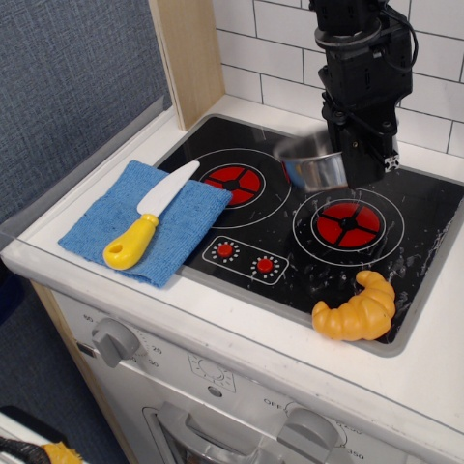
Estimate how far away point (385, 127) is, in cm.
34.6
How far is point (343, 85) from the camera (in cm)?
35.9
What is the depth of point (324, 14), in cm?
33.9
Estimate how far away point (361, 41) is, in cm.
33.7
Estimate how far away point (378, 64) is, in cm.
35.7
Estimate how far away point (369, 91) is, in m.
0.366
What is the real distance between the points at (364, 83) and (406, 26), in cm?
4.1
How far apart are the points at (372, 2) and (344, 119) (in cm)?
8.6
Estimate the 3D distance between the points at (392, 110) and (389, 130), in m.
0.022
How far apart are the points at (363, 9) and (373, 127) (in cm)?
6.6
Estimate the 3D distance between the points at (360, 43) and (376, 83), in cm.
3.4
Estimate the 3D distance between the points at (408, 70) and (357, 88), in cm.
3.5
